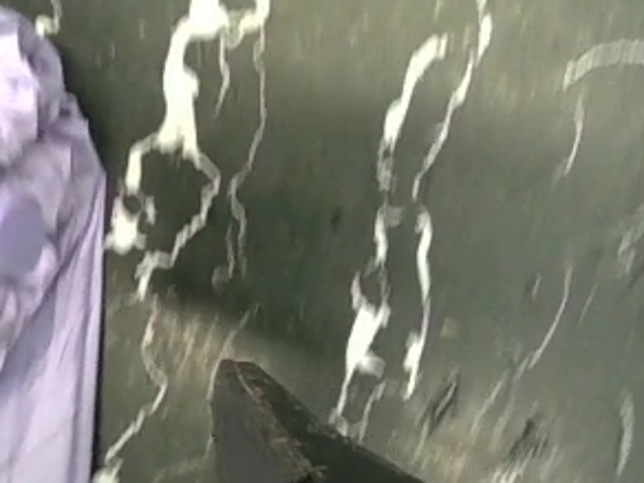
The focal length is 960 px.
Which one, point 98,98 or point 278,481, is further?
point 98,98

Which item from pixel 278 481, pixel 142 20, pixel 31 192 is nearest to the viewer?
pixel 278 481

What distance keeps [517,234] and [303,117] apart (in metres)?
0.057

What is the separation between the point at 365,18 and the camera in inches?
9.20

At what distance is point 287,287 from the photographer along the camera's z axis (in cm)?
24.3

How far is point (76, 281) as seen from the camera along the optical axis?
0.234 m

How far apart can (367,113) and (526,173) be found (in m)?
0.039

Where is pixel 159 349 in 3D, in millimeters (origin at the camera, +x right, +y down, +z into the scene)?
(-42, 28, 246)

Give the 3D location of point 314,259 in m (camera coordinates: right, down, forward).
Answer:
(-0.003, 0.004, 0.242)

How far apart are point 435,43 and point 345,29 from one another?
0.021 meters

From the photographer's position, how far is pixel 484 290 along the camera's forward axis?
0.241 m

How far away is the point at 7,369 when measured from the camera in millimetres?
227

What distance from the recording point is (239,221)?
0.790 feet

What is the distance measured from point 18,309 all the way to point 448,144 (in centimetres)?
10.7

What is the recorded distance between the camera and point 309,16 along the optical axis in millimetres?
234

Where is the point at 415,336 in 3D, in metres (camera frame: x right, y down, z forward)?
(0.021, 0.023, 0.244)

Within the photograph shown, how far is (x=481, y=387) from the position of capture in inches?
9.64

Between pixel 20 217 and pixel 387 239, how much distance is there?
3.57 inches

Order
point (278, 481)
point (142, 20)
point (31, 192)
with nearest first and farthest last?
1. point (278, 481)
2. point (31, 192)
3. point (142, 20)

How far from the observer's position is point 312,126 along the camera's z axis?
237 millimetres

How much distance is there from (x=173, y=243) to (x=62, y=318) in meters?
0.034

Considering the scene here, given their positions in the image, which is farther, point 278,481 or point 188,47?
point 188,47
